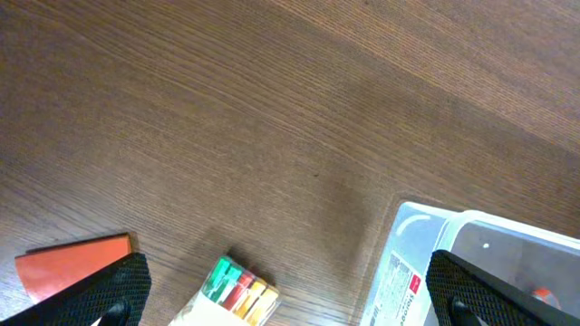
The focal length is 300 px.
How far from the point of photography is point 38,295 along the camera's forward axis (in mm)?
260

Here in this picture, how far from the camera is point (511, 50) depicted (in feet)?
0.98

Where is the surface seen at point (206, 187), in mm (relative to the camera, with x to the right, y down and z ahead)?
(-80, 23, 278)

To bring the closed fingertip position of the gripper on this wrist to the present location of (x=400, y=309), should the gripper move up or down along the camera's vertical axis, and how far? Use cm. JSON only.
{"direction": "down", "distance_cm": 7.9}

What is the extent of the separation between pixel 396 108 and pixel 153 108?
0.23m

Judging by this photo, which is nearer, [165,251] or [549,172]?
[165,251]

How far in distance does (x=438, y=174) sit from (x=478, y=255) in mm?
100

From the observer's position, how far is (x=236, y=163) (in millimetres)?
279

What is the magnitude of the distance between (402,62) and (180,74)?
0.21 m

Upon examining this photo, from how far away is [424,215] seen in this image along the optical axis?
0.985 feet

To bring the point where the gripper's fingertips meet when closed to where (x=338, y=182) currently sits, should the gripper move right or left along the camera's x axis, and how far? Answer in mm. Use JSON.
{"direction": "right", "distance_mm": 48}

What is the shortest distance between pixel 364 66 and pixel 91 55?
0.826 ft

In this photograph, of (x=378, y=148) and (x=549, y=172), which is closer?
(x=378, y=148)

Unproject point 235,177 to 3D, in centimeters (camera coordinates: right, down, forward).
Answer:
(-5.3, 1.3, 28.0)

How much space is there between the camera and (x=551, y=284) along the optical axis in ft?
1.05

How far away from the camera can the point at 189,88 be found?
0.27 meters

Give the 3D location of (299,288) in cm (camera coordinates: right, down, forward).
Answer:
(0.9, 12.4, 29.2)

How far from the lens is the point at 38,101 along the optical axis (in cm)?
26.0

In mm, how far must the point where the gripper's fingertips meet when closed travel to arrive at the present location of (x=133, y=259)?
47

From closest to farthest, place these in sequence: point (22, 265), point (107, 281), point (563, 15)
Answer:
point (107, 281) < point (22, 265) < point (563, 15)

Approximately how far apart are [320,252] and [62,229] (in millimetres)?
242

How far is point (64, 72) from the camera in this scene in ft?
0.85

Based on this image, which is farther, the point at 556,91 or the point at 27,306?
the point at 556,91

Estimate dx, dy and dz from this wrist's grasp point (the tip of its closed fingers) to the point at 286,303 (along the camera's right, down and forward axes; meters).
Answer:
(-0.003, 0.106, 0.197)

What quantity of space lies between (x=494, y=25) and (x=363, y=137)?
0.18m

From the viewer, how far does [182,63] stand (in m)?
0.27

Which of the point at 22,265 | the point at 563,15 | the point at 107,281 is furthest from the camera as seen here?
the point at 563,15
